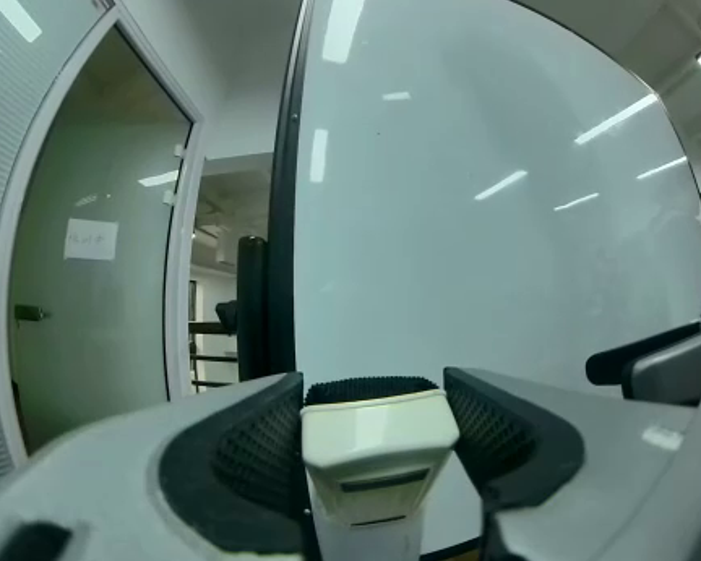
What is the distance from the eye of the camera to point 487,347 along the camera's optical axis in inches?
7.41

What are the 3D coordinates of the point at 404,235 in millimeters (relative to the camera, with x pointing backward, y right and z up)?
(-189, 43, 35)

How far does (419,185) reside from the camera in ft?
0.64

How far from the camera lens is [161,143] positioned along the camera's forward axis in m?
1.13

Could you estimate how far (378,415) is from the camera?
7.1 cm

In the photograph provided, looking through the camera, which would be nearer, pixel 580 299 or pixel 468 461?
pixel 468 461

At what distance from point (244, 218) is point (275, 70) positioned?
1695 millimetres

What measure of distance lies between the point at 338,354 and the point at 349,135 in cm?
18.2

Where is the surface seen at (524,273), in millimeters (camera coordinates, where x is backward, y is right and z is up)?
(-198, 162, 4)

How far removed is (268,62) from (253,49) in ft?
0.50

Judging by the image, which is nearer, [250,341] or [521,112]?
[250,341]

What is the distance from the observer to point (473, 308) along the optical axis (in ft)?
0.62

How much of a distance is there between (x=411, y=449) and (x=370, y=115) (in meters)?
0.24

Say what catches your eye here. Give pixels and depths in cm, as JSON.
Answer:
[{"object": "eraser", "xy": [374, 469], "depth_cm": 6.5}]

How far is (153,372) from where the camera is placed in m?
1.16

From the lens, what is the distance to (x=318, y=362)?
17.5 centimetres

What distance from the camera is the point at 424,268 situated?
0.19 metres
